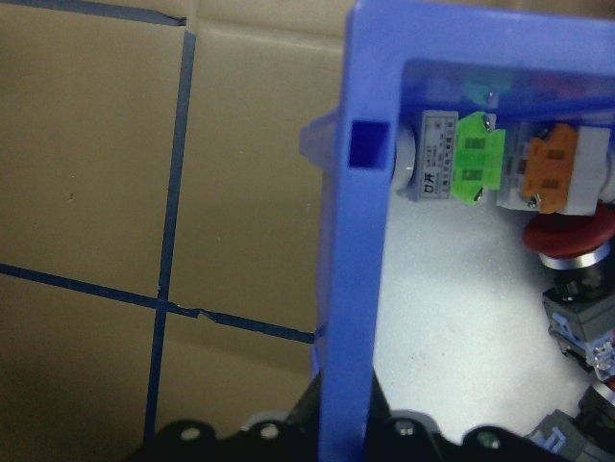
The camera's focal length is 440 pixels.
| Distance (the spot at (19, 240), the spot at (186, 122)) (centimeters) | 20 |
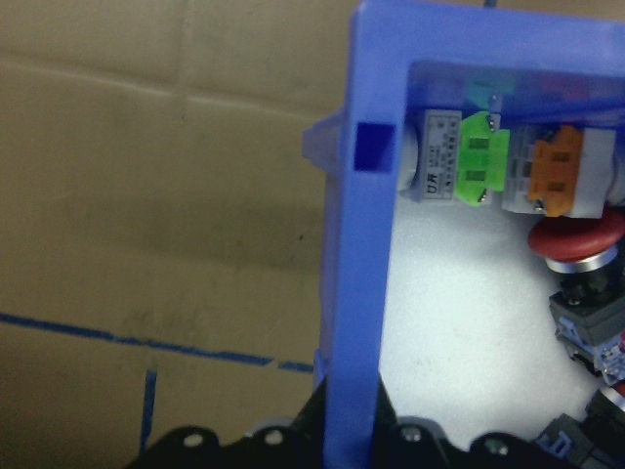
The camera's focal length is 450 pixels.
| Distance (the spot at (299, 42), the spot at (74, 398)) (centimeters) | 39 |
